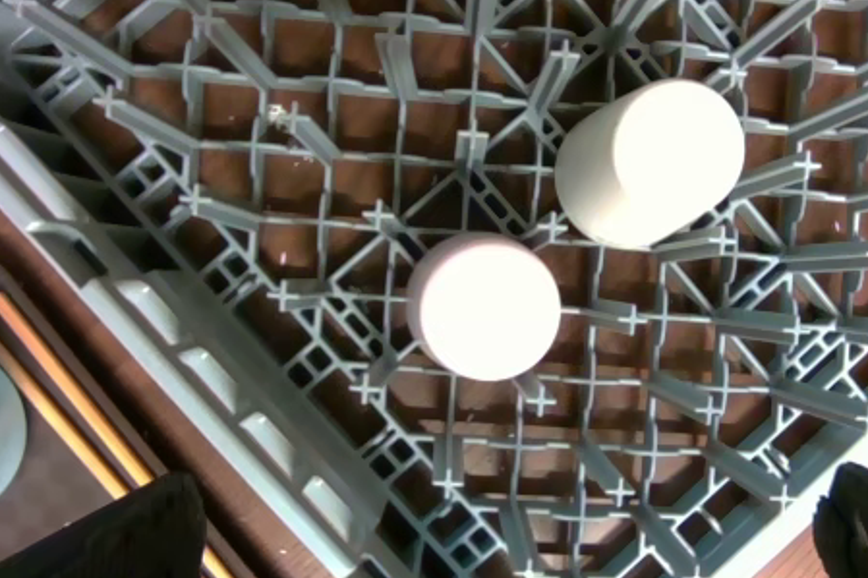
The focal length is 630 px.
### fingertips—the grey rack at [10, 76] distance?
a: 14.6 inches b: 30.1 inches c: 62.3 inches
a: 14.6 inches

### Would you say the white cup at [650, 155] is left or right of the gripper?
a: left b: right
b: right

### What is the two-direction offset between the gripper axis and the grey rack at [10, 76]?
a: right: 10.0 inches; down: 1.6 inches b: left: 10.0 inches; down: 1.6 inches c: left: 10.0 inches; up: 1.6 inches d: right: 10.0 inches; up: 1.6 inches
c: left: 10.0 inches; up: 1.6 inches

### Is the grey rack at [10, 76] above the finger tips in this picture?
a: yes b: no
a: yes

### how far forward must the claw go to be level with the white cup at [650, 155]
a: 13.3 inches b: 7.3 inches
b: 7.3 inches

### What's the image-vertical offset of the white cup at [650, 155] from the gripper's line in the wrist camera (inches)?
up: 0.6 inches

